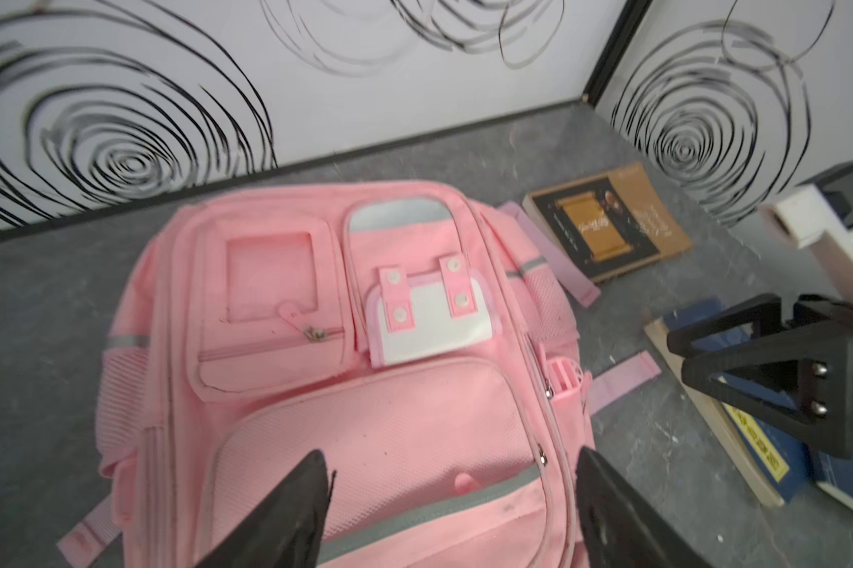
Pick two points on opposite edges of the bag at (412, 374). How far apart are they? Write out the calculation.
Physical size ~ 37.8 cm
Edge pixels: (102, 376), (586, 373)
Apparent size = sqrt((586 - 102)**2 + (376 - 373)**2) = 484 px
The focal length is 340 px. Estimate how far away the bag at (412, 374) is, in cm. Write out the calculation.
Distance = focal length * physical size / apparent size = 340 * 37.8 / 484 = 26.6 cm
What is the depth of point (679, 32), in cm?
56.2
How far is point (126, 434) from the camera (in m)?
0.22
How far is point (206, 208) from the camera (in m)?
0.30
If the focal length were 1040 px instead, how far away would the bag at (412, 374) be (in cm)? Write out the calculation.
Distance = focal length * physical size / apparent size = 1040 * 37.8 / 484 = 81.2 cm
